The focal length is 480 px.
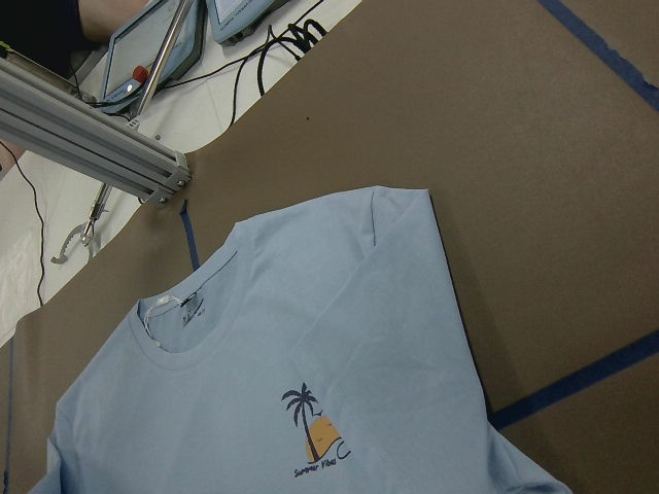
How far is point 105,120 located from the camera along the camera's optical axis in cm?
47.8

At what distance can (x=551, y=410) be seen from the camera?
0.27 metres

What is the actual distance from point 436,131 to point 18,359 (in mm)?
672

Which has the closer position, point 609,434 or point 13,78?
point 609,434

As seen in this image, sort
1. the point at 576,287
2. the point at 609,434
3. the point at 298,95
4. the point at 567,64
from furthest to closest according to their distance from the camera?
1. the point at 298,95
2. the point at 567,64
3. the point at 576,287
4. the point at 609,434

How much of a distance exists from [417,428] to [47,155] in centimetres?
42.6

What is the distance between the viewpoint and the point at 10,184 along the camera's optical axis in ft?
4.04

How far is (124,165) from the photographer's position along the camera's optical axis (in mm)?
508

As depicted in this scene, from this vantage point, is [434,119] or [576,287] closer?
[576,287]

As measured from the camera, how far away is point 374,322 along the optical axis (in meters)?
0.35

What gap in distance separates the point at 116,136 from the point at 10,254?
817 mm

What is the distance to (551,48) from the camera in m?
0.34

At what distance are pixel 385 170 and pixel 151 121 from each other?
64.2 cm

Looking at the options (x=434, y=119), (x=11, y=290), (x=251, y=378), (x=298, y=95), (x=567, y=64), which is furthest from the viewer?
(x=11, y=290)

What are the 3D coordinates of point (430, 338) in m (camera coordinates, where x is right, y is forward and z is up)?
(0.067, 0.320, -0.062)

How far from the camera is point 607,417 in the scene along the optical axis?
0.26 meters

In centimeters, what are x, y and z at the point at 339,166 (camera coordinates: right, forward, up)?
(0.8, 43.2, 7.2)

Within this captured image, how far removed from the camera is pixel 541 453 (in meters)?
0.27

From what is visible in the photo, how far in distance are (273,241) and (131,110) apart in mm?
648

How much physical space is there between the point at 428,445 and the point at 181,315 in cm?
29.9

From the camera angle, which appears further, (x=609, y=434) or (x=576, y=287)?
(x=576, y=287)

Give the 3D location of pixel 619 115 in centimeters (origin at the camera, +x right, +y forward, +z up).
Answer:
(18.4, 30.2, 8.3)

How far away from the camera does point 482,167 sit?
1.141ft
